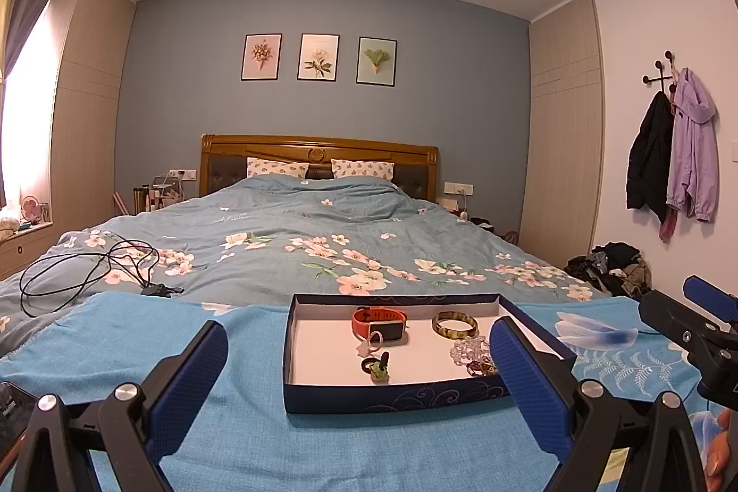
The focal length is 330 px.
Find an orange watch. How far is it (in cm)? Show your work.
Pixel: (382, 324)
Endpoints: (351, 324), (405, 324)
Apparent size = 405 - 351 = 54 px
Actual size: about 6.2 cm
Depth = focal length * actual size / apparent size = 330 * 6.2 / 54 = 37.9 cm
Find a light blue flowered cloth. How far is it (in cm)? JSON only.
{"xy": [275, 252], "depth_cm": 76.8}
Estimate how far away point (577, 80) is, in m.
1.798
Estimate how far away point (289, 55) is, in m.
2.244
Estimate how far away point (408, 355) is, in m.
0.340
